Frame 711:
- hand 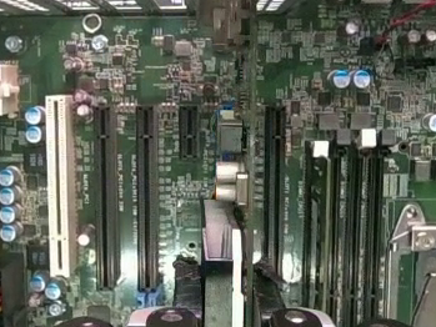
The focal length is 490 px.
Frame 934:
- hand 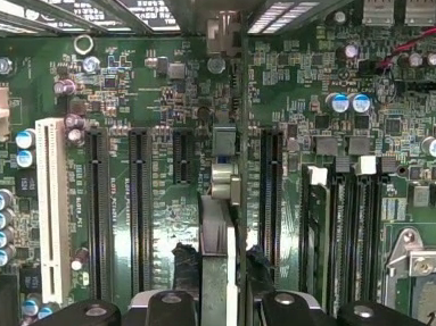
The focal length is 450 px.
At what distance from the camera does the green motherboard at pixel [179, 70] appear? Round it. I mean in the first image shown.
23 centimetres
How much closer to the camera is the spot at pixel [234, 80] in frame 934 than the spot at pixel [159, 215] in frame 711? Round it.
4 centimetres
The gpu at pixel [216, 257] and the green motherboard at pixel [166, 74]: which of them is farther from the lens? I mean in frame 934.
The green motherboard
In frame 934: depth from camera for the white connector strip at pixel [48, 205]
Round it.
21 centimetres
